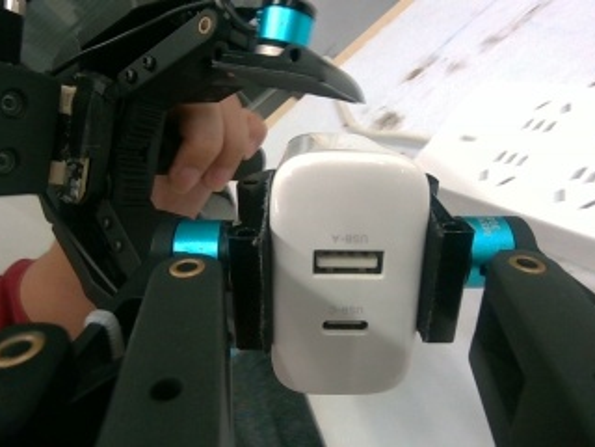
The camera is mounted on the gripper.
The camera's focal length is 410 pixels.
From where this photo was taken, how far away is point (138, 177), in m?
Its depth is about 0.154 metres.
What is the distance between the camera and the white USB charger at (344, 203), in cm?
Close to 8.6 centimetres.
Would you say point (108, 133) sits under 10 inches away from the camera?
yes
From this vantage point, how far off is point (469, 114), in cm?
Roughly 25.7 centimetres from the viewpoint.
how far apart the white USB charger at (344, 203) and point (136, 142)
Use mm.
I'd say 99 millimetres.
